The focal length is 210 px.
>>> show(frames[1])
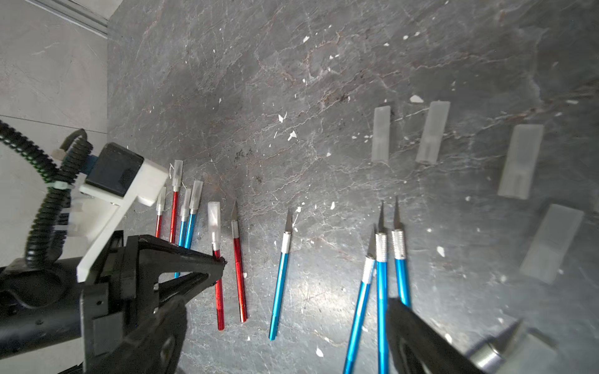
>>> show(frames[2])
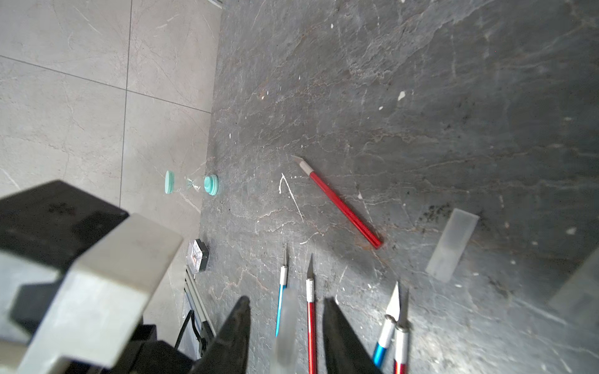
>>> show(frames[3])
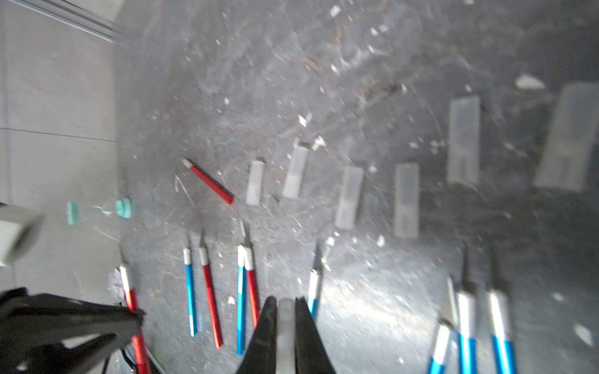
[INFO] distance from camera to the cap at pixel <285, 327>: 8 centimeters
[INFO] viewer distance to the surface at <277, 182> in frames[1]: 23 centimeters
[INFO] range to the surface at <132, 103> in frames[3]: 45 centimeters
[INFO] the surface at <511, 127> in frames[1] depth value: 13 centimeters
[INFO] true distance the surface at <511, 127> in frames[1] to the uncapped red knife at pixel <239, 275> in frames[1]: 27 centimeters
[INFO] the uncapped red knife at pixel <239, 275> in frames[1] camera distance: 26 centimeters
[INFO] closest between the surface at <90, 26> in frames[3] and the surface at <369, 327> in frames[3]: The surface at <369, 327> in frames[3]
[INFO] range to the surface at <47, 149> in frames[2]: 43 centimeters
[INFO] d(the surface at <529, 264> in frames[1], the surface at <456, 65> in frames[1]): 13 centimeters
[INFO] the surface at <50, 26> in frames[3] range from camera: 50 centimeters
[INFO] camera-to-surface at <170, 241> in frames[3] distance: 35 centimeters
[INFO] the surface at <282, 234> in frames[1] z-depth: 23 centimeters
